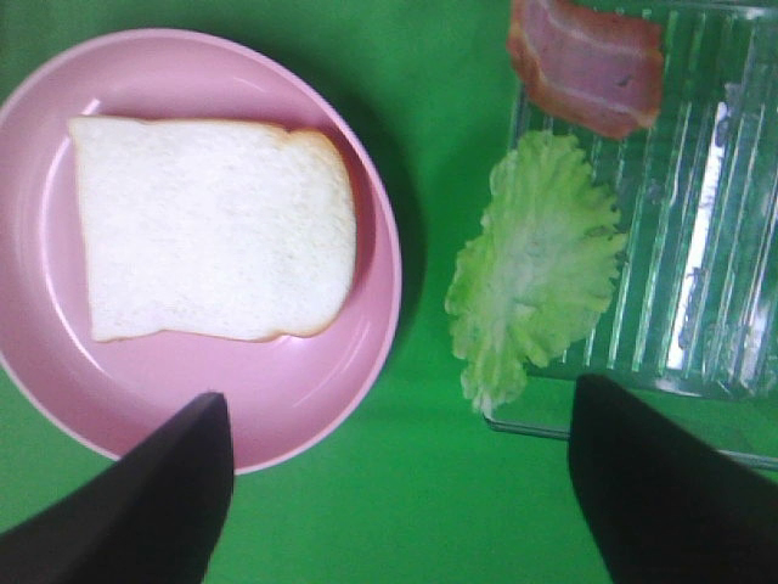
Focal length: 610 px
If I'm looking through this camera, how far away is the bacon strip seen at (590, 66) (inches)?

Around 10.1 in

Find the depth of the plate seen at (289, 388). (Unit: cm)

Around 30.2 cm

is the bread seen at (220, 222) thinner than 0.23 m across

Yes

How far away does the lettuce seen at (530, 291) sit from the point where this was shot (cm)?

Around 26.0 cm

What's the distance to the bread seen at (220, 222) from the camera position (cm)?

Around 26.9 cm

